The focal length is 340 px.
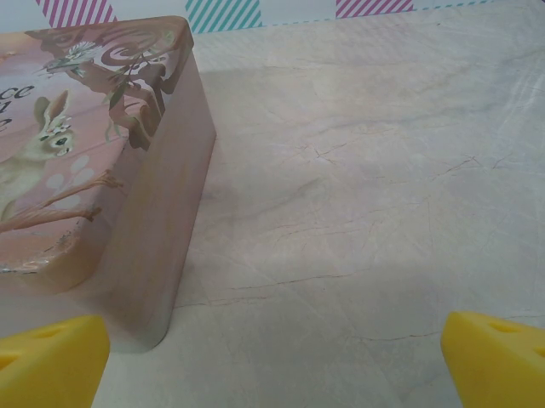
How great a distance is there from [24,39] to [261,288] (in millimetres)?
216

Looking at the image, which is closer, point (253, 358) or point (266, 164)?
point (253, 358)

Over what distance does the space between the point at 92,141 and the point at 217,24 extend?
33.3cm

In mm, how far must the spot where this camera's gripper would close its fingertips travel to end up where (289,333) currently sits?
72

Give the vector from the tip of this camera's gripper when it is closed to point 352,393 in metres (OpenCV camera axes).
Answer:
(0.034, 0.044, 0.047)

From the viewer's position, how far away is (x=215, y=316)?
0.553ft

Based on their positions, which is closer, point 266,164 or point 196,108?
point 196,108

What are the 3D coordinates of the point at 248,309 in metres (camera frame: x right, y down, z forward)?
(-0.010, 0.053, 0.169)

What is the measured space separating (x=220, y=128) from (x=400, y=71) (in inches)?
6.51

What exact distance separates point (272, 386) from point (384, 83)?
24.6 centimetres

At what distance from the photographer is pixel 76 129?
137 mm

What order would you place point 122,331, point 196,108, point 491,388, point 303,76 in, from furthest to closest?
point 303,76
point 196,108
point 122,331
point 491,388

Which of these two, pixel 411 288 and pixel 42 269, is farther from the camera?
pixel 411 288

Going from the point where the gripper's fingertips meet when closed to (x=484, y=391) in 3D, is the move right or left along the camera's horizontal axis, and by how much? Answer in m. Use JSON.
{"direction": "right", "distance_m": 0.049}

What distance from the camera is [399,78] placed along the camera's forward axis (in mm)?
284

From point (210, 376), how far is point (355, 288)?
81 mm

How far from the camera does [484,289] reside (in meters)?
0.16

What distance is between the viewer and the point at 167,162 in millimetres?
166

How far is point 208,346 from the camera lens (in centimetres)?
16.0

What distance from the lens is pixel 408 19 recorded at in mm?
353

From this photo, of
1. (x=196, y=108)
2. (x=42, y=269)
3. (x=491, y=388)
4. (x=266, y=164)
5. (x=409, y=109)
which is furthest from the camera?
(x=409, y=109)

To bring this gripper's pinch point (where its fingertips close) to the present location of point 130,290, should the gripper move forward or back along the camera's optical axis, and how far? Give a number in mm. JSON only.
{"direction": "forward", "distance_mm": 39}

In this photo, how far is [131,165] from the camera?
5.16 inches

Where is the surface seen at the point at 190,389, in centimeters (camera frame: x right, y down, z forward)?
(-3.5, 8.3, 14.8)

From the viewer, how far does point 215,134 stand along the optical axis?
0.26 metres

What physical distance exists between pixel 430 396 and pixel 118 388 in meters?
0.14

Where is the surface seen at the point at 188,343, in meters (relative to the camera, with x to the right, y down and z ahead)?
(-0.039, 0.067, 0.161)
